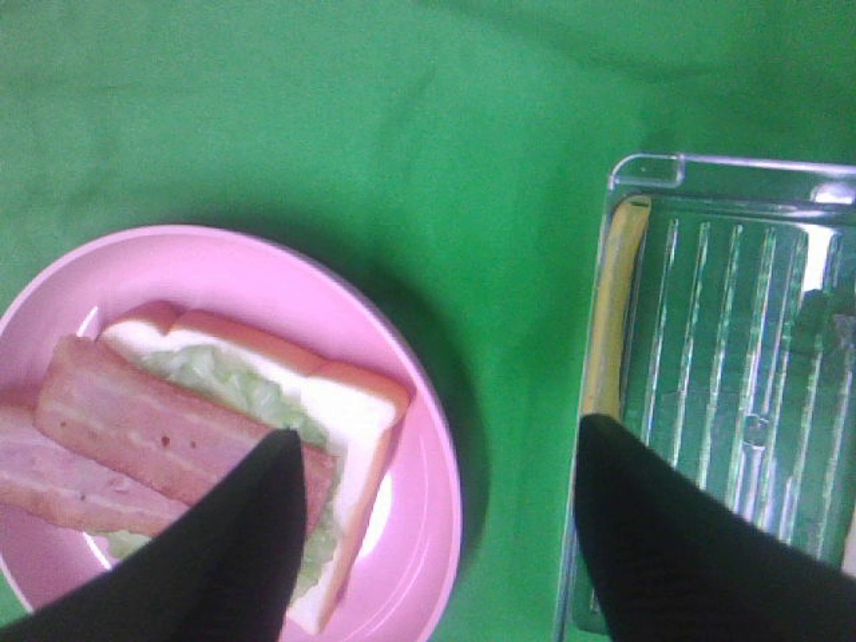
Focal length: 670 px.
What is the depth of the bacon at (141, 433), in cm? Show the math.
Real size ≈ 3.9 cm
Endpoints: (123, 471), (167, 382)
Size in pixels = √((167 - 123)² + (471 - 382)²) = 99 px
Distance = focal length · real size / size in pixels = 670 · 3.9 / 99 = 26.4 cm
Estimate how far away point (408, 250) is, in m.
0.275
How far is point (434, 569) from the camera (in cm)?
26.6
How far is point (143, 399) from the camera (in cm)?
26.9
